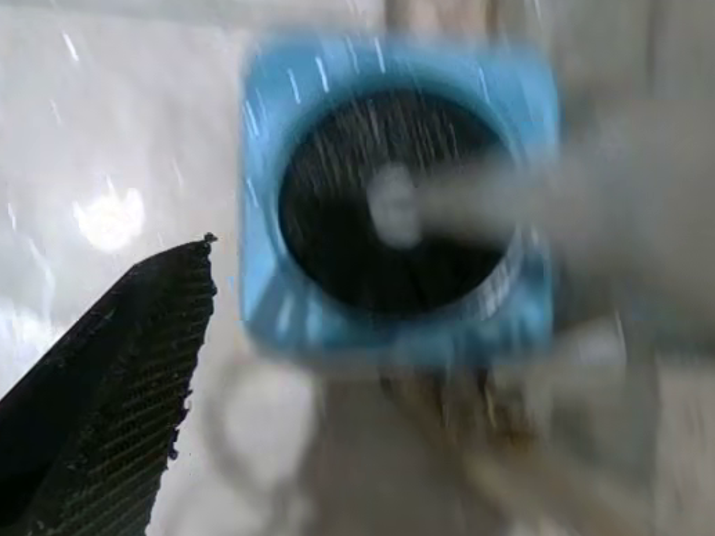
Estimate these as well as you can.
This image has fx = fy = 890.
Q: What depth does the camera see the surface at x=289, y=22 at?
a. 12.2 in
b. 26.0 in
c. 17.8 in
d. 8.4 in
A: c.
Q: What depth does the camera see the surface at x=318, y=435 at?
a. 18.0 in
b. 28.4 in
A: a.
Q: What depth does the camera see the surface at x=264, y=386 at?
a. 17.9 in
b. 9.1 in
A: a.
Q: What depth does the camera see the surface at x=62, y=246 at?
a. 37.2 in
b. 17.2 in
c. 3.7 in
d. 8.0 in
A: b.
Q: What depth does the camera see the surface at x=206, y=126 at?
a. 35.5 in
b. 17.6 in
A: b.
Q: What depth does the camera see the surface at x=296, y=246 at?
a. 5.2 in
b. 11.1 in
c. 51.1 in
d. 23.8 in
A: b.
